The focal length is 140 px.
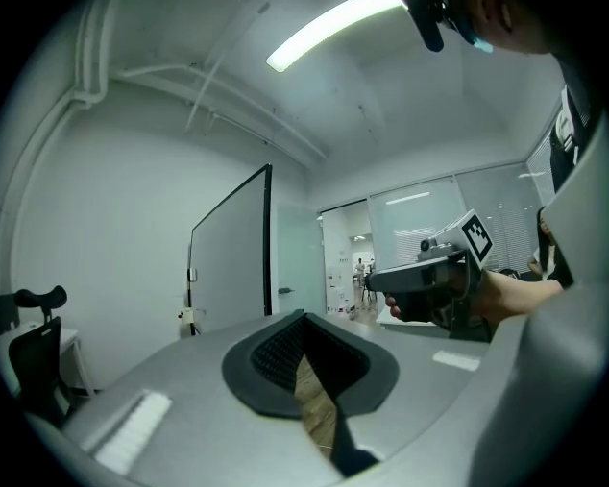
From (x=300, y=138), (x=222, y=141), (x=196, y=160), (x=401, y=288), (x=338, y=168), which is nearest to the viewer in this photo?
(x=401, y=288)

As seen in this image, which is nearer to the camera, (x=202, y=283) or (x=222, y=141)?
(x=202, y=283)

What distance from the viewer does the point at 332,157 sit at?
2.669m

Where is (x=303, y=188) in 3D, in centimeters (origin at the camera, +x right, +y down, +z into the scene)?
(-3.0, -113.8, 289.6)

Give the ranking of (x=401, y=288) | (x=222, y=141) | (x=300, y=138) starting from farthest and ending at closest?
1. (x=300, y=138)
2. (x=222, y=141)
3. (x=401, y=288)

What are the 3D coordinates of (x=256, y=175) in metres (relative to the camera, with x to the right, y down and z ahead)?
(-0.185, -0.265, 0.518)

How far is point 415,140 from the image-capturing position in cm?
171.3

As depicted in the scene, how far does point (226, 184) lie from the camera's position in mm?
1669

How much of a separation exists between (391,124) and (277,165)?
222.7 centimetres

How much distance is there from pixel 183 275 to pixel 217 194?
1006 millimetres

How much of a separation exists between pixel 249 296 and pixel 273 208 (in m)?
1.942

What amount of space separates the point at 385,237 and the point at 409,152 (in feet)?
4.832

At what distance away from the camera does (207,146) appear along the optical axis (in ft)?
4.849

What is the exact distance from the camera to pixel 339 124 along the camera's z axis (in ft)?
6.782

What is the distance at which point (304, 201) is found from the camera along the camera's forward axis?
2.869 m

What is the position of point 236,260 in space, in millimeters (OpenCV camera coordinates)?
(-264, 68, 535)

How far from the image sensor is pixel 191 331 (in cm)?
109.2

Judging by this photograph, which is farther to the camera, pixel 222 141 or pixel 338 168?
pixel 338 168

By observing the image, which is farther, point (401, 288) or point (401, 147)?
point (401, 147)

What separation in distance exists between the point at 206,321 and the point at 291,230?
71.64 inches

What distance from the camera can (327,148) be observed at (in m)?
2.645

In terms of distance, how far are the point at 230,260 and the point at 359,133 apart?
118.70 inches

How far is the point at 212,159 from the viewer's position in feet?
5.032
